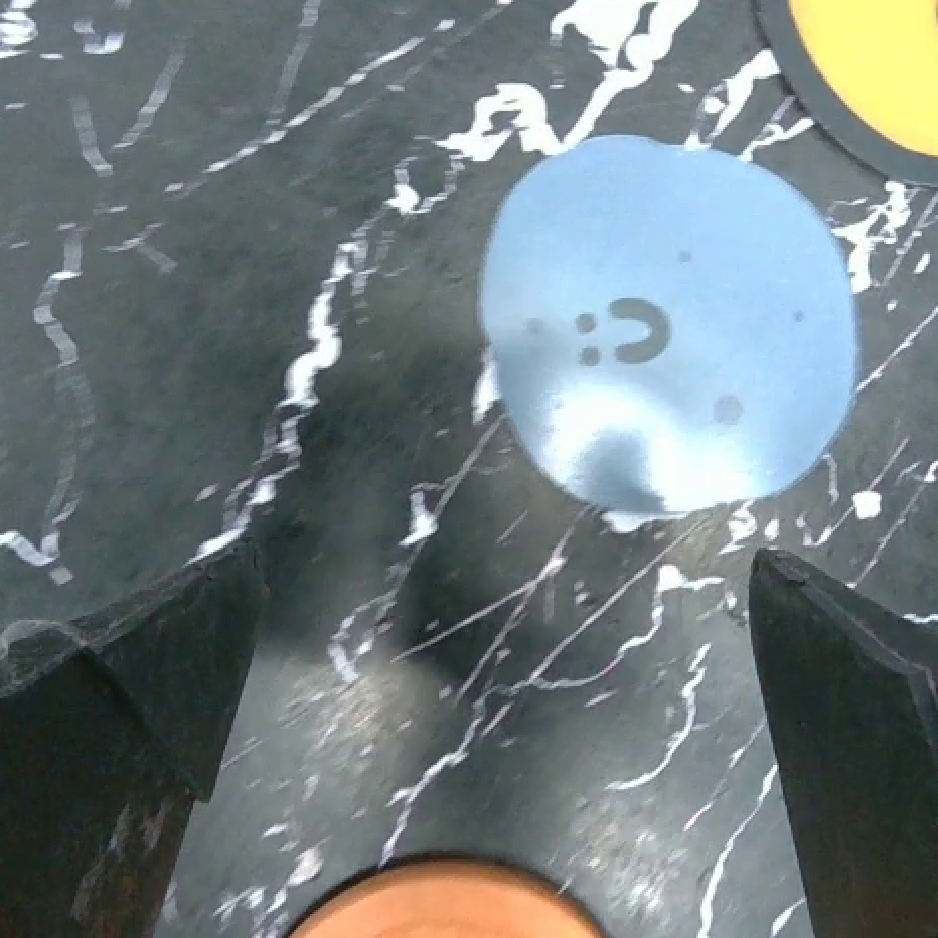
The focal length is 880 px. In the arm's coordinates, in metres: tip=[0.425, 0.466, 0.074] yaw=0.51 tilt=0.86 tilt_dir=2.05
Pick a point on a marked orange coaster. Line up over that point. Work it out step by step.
Marked orange coaster: pixel (433, 898)
Spot straight below the gripper: (499, 540)
Error right in the picture ≈ -0.015 m
Error up in the picture ≈ -0.080 m
Picture right, in the arm's axes = (cos(yaw), sin(yaw)) = (cos(0.51), sin(0.51)) = (0.873, 0.488)
Picture up, in the arm's axes = (-sin(yaw), cos(yaw)) = (-0.488, 0.873)
Move = error right × picture right + error up × picture up = -0.015 × (0.873, 0.488) + (-0.080) × (-0.488, 0.873) = (0.026, -0.077) m
Goal = tip + move = (0.425, 0.466) + (0.026, -0.077) = (0.451, 0.389) m
Distance to move = √(0.026² + (-0.077)²) = 0.081 m
Already lined up (within 0.02 m)? 0.081 ≥ 0.02, so no
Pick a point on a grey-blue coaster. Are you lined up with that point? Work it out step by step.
Grey-blue coaster: pixel (665, 294)
Spot straight below the gripper: (499, 540)
Error right in the picture ≈ 0.037 m
Error up in the picture ≈ 0.055 m
Picture right, in the arm's axes = (cos(yaw), sin(yaw)) = (cos(0.51), sin(0.51)) = (0.873, 0.488)
Picture up, in the arm's axes = (-sin(yaw), cos(yaw)) = (-0.488, 0.873)
Move = error right × picture right + error up × picture up = 0.037 × (0.873, 0.488) + 0.055 × (-0.488, 0.873) = (0.005, 0.066) m
Goal = tip + move = (0.425, 0.466) + (0.005, 0.066) = (0.430, 0.532) m
Distance to move = √(0.005² + 0.066²) = 0.066 m
Lined up (within 0.02 m)? 0.066 ≥ 0.02, so no
